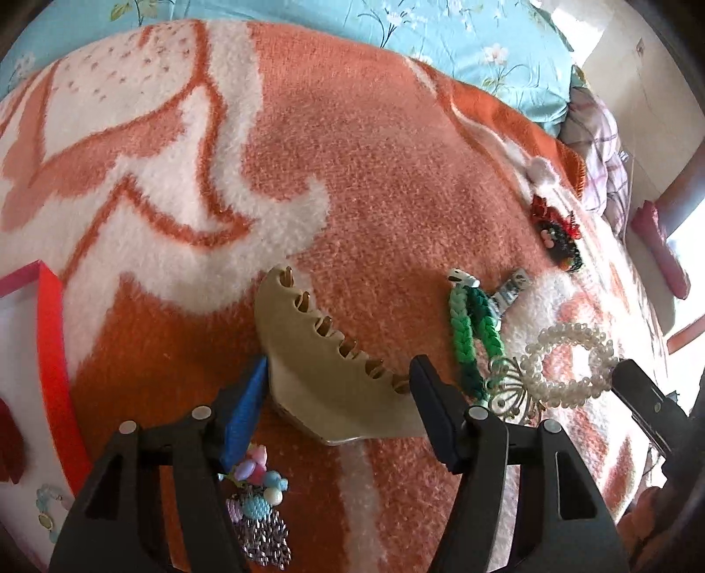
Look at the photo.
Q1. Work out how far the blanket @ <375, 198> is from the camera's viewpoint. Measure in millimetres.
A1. 198 millimeters.

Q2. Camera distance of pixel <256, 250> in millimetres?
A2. 166 millimeters.

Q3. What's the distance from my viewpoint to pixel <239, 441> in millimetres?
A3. 75 millimeters.

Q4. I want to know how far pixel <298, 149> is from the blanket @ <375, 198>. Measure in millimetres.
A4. 73 millimeters.

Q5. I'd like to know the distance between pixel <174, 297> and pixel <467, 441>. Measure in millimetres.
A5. 156 millimeters.

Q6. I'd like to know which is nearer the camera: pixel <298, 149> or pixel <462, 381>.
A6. Pixel <462, 381>.

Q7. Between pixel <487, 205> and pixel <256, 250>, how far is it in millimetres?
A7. 204 millimeters.

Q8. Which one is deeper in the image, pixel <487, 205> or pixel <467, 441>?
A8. Pixel <487, 205>.

